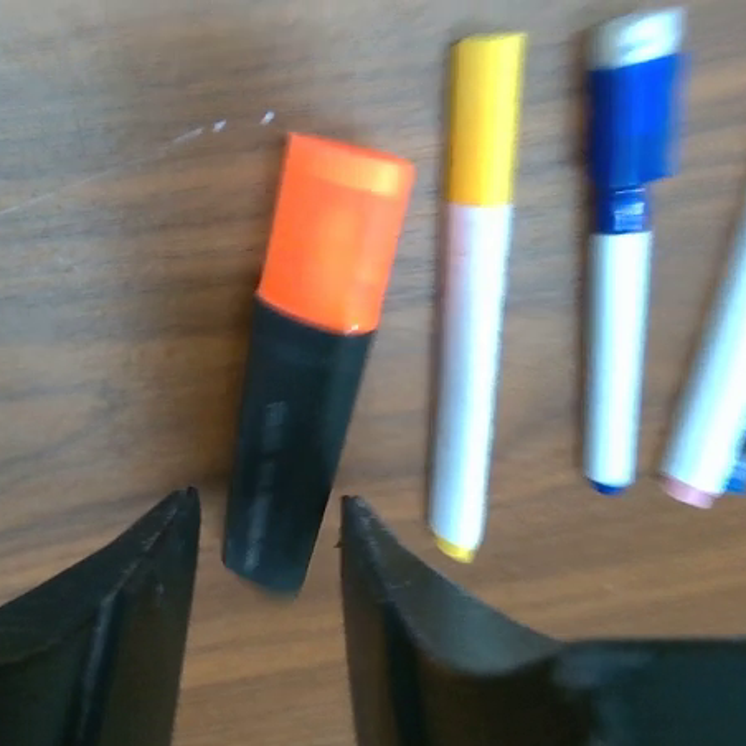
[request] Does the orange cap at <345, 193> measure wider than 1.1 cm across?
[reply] yes
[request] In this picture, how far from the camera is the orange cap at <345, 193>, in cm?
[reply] 11 cm
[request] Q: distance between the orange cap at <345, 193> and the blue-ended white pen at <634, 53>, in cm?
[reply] 6 cm
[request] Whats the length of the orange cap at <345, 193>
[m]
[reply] 0.03 m
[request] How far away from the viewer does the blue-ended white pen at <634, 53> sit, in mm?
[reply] 117 mm
